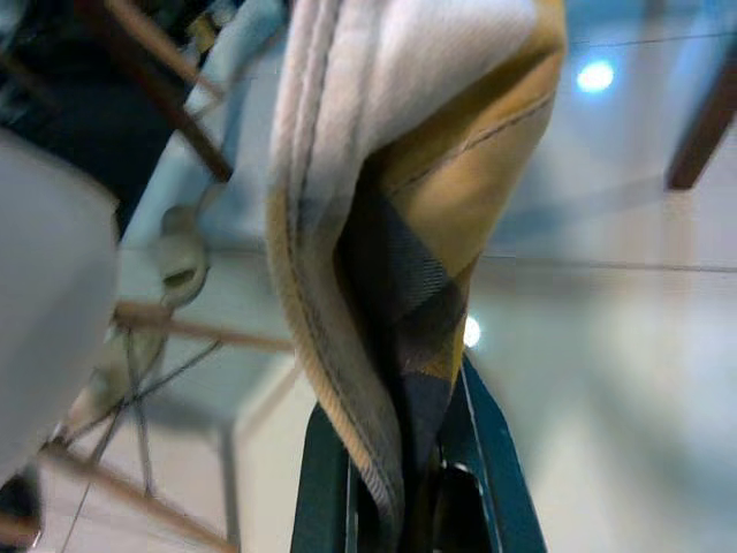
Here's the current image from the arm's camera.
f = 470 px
Tell me how far into the scene the surface at [445, 476] sits, measured from the camera. In meters, please.
0.067

What distance is there between the surface at [418, 484] and the surface at [426, 522] in meters?
0.007

Camera-to-surface at [382, 354] range in meters?
0.066

What's the distance to the surface at [411, 396] from the camera position in meters?
0.066

Find the distance between the surface at [426, 522] and the camera. In meters, please.
0.069

distance from camera to the surface at [437, 381] in meters?
0.066

I want to know how far the surface at [418, 484] is from the camera. In meters, please.
0.068

How far from the camera would you say the surface at [301, 510] is in meters?
0.063

